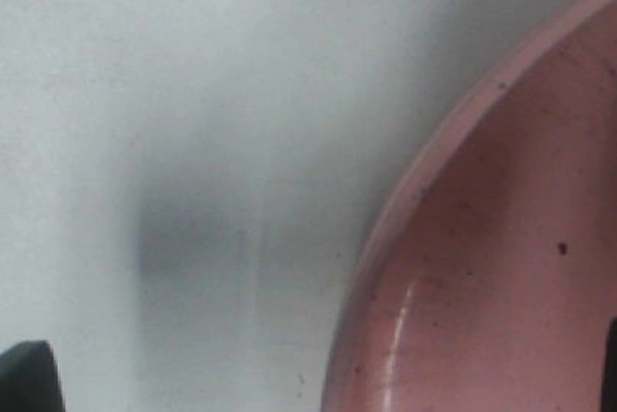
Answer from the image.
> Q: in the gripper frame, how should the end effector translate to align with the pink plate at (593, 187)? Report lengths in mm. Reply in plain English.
For the TCP to aim directly at the pink plate, the required in-plane correction is 56 millimetres right and 17 millimetres up.
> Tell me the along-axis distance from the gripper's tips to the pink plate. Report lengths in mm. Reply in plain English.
Only counting the approach direction, the pink plate is forward of the fingertip plane by 41 millimetres.
